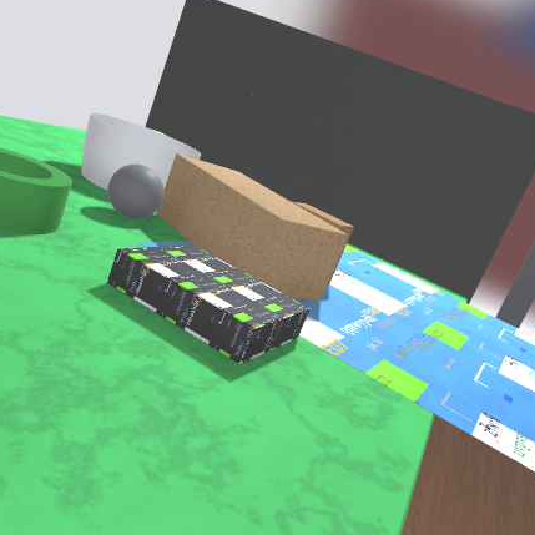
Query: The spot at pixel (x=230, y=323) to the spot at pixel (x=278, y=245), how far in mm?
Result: about 174mm
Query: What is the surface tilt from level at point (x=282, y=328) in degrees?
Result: about 90°
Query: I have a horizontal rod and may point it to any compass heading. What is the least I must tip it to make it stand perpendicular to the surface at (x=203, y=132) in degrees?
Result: about 0°
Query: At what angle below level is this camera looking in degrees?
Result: about 15°
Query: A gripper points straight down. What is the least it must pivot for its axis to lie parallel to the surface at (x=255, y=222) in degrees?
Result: about 0°
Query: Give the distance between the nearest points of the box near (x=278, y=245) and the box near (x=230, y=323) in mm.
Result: about 45mm
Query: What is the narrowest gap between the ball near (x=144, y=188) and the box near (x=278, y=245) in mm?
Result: about 23mm
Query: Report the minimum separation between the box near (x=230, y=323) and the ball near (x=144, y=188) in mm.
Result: about 131mm
